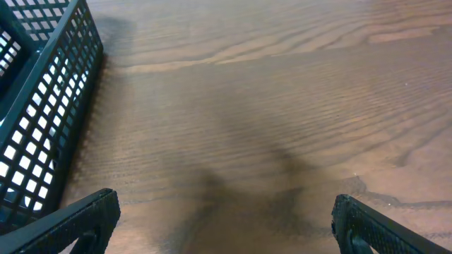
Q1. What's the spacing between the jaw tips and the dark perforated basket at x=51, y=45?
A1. 0.220 meters

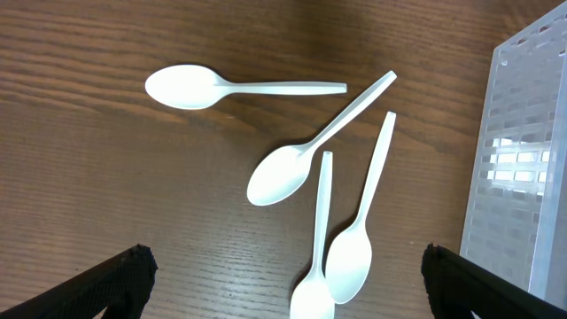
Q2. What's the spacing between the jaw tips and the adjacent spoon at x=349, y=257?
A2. 0.168 meters

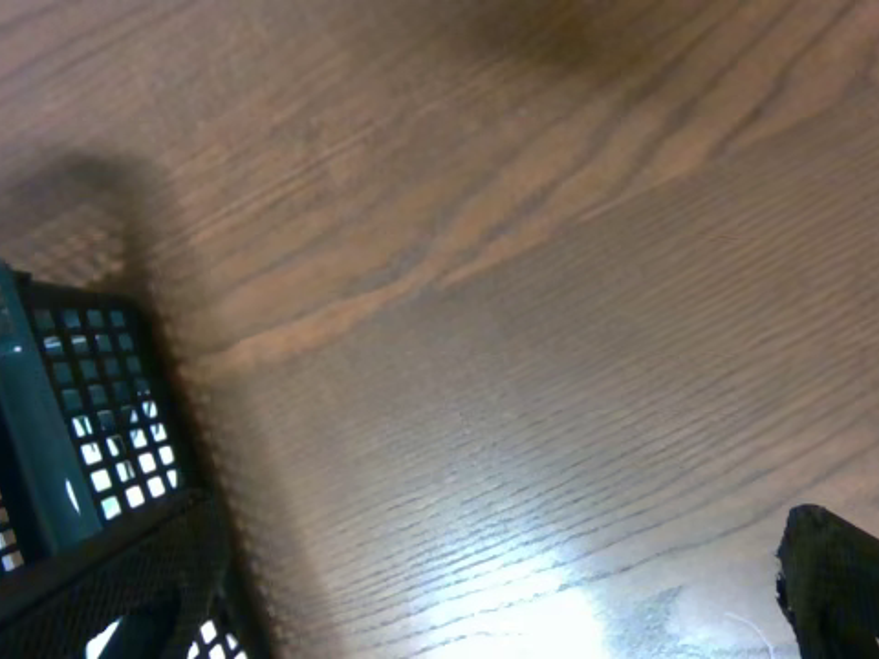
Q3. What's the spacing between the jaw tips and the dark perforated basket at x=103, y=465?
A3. 0.234 meters

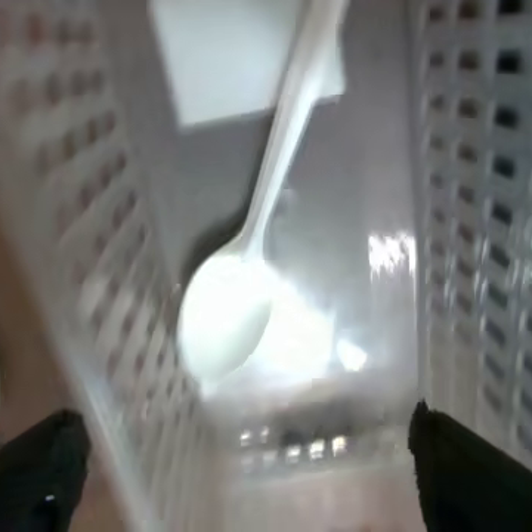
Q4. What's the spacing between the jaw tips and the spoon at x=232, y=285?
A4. 0.100 meters

